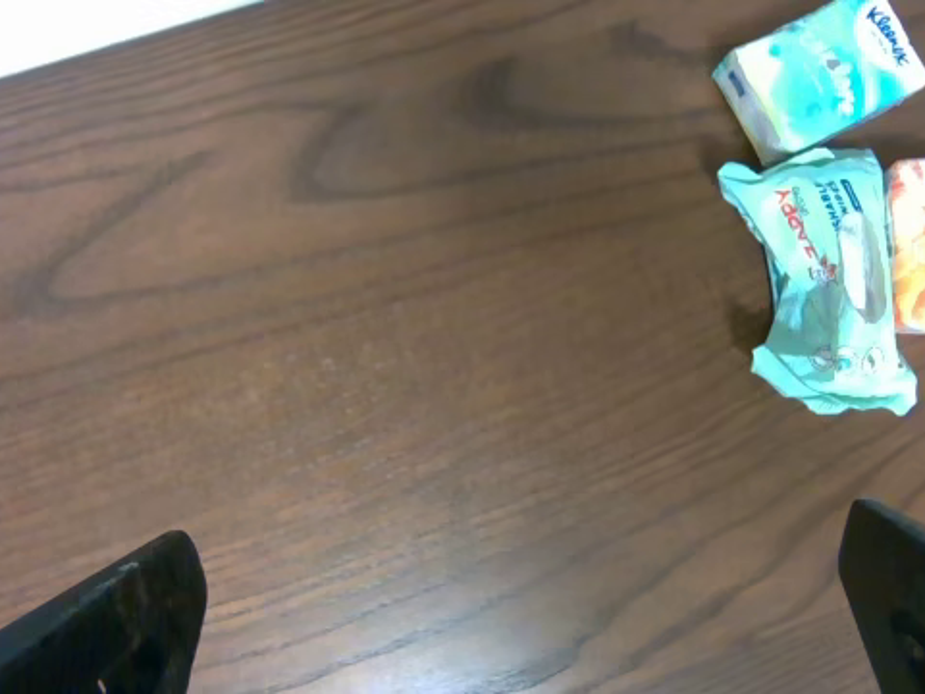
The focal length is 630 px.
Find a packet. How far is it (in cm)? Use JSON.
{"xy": [829, 363], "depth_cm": 24.9}
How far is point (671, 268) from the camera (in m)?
0.290
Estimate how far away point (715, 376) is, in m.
0.284
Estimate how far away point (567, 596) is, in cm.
27.3
